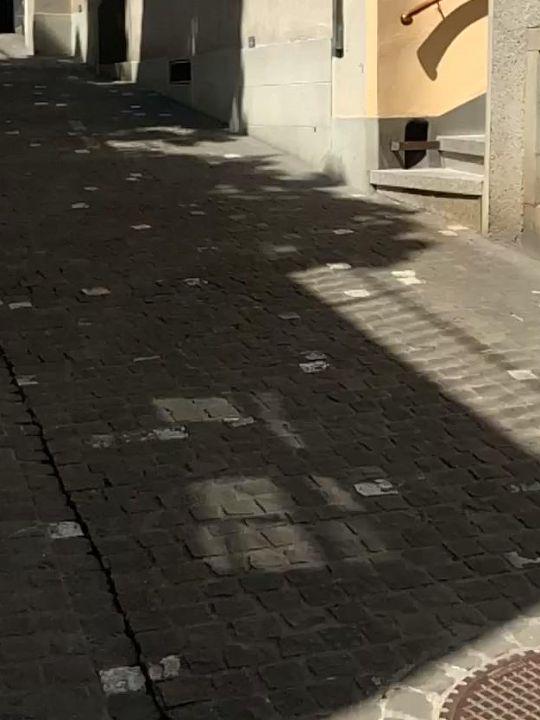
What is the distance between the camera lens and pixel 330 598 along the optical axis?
3203 mm

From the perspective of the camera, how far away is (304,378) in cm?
477

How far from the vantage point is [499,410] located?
4.45m

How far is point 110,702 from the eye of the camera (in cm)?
278

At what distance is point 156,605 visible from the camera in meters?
3.18

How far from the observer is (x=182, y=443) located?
4.17m

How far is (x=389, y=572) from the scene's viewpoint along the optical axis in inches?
131
